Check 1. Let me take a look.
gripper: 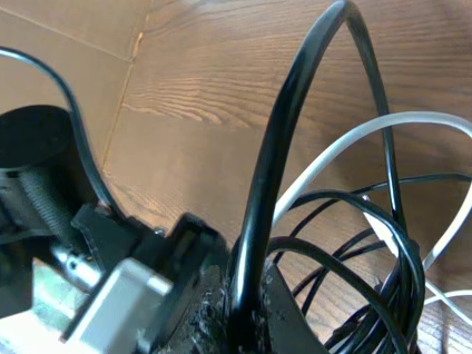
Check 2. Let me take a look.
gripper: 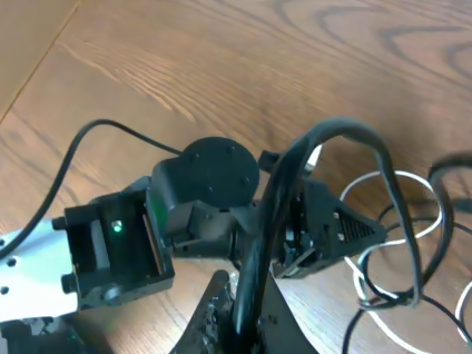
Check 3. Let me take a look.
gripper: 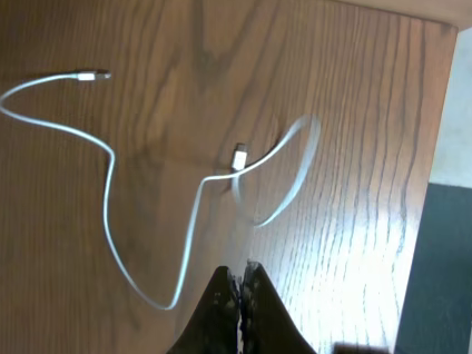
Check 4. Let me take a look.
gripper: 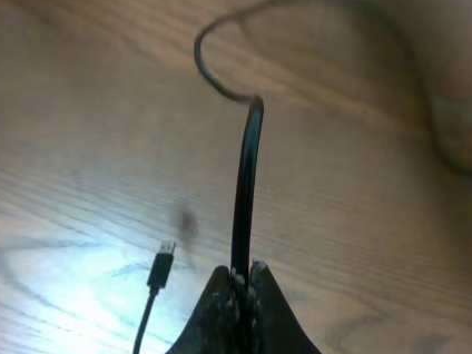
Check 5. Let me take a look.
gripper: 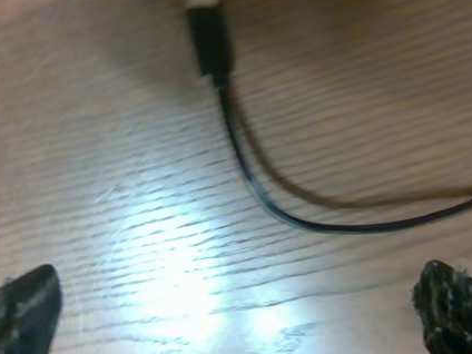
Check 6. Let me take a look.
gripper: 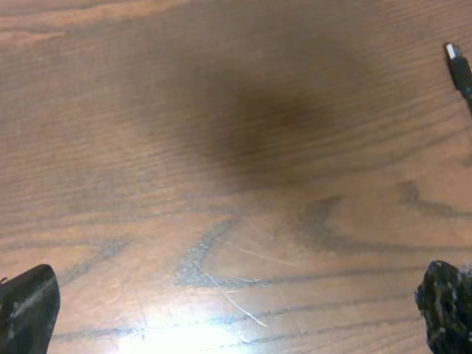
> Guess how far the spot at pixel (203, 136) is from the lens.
About 28.0 centimetres from the camera.
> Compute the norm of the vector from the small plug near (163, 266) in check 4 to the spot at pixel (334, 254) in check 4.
They're about 16.8 centimetres apart.
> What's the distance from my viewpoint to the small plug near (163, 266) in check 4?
Its depth is about 34.5 centimetres.
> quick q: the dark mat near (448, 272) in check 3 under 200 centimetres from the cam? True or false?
True
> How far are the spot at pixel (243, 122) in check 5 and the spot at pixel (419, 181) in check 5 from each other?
It comes to 8.9 centimetres.
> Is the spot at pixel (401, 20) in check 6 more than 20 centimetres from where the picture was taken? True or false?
True
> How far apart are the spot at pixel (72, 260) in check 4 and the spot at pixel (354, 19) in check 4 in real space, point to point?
Close to 36.3 centimetres.
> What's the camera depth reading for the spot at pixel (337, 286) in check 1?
Roughly 35.6 centimetres from the viewpoint.
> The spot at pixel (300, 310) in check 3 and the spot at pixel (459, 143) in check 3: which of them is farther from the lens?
It's the spot at pixel (459, 143) in check 3.
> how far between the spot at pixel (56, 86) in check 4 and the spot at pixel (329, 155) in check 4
Roughly 27.0 centimetres in a straight line.
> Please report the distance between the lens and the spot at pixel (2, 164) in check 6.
That's 28.1 centimetres.
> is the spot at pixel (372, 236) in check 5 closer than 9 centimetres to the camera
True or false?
False
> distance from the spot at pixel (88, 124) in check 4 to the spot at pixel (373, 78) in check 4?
Just about 28.4 centimetres.
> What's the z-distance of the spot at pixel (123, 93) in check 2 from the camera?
It's roughly 71.1 centimetres from the lens.
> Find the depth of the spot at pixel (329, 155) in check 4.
The spot at pixel (329, 155) in check 4 sits about 35.9 centimetres away.
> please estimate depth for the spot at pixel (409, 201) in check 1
31.8 centimetres, roughly.
